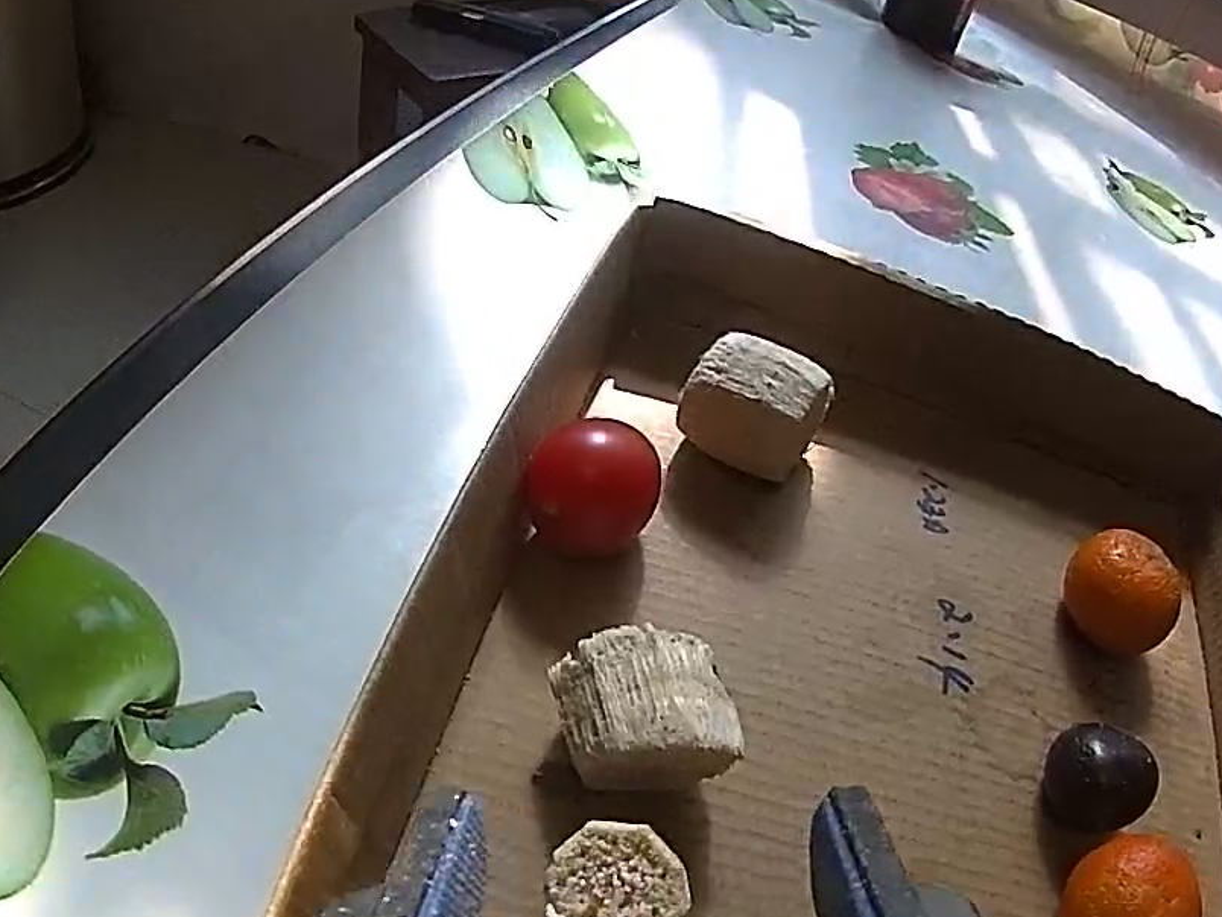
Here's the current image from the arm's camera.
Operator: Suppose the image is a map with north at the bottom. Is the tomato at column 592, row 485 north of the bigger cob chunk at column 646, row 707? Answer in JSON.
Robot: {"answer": "no"}
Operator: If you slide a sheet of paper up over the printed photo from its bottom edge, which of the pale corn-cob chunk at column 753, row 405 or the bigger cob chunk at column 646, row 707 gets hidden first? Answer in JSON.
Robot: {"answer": "the bigger cob chunk"}
